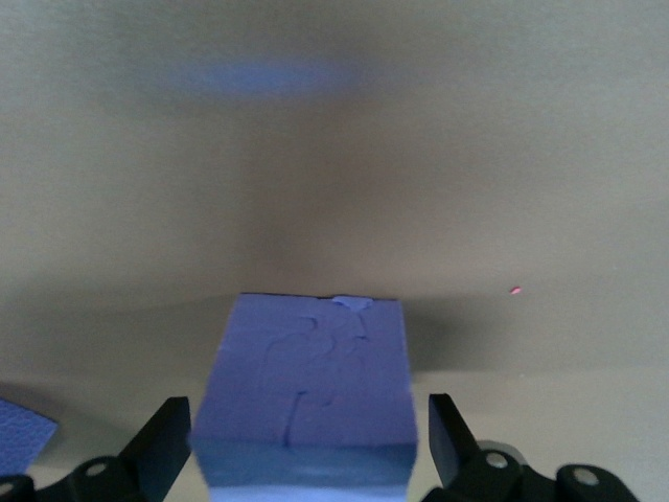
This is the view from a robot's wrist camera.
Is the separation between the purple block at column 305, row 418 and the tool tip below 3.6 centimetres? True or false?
False.
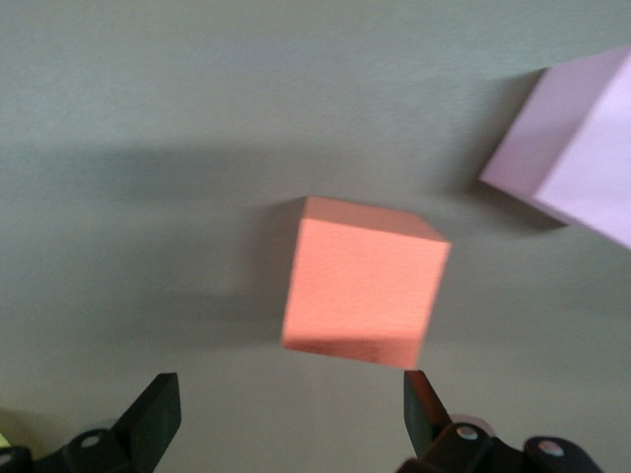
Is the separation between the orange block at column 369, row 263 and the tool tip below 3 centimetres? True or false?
False.
